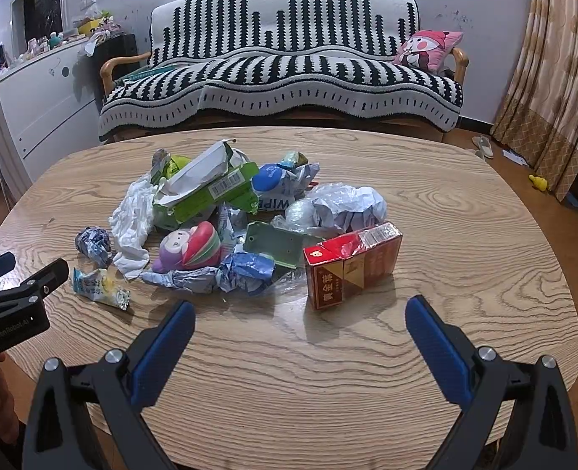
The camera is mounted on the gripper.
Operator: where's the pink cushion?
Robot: on the striped sofa, right end
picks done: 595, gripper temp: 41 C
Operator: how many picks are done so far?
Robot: 595 picks
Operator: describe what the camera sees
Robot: A pile of crumpled wrappers and small packages, including a red box, sits on a wood-grain table with black and blue gripper fingers in front and a black-and-white striped sofa behind.
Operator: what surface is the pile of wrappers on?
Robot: a wood-grain table
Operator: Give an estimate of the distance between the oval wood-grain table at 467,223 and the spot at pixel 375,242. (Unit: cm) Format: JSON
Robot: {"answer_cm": 19.5}
